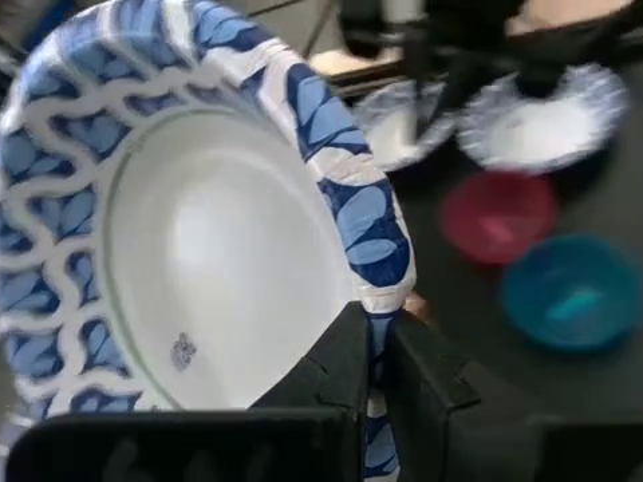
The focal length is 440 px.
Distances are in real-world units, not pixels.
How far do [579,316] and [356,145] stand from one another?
0.43 m

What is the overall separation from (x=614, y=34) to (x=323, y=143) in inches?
26.53

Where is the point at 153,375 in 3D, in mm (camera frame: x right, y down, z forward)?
(-68, 55, 177)

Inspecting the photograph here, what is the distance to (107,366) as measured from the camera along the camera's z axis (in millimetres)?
175

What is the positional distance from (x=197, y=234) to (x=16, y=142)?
0.07m

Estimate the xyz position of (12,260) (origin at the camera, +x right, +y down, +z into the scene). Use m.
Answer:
(-0.120, 0.008, 0.171)

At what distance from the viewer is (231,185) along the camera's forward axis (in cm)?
15.8

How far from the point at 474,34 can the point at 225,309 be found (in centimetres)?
28.7

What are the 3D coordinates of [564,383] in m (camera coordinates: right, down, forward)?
(0.233, 0.137, 0.405)

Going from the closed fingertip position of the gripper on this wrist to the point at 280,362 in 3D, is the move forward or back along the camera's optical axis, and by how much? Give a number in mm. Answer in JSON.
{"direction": "forward", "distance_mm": 45}

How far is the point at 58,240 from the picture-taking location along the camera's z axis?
0.580ft

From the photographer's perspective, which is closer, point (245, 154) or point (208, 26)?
point (208, 26)

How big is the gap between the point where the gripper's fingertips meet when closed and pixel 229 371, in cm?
8.2

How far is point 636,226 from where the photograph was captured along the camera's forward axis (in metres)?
0.45

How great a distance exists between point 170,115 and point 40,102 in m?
0.05

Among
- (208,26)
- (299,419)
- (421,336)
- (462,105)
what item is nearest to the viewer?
(299,419)

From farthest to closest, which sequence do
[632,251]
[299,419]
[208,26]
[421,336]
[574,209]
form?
[574,209] → [632,251] → [208,26] → [421,336] → [299,419]

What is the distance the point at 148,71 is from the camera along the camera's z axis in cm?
13.8

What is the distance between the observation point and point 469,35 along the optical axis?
0.33m

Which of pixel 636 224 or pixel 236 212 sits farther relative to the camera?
pixel 636 224

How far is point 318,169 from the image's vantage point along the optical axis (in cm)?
9.3

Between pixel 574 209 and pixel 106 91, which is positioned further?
pixel 574 209

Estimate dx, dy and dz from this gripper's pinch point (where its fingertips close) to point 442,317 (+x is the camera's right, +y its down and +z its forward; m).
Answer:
(0.127, 0.069, 0.389)

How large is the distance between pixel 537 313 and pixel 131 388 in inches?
16.10

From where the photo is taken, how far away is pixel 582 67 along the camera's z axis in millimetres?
550

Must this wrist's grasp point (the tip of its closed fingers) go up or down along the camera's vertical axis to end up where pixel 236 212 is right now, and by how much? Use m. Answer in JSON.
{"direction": "up", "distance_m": 0.030}

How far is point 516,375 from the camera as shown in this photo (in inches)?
16.89
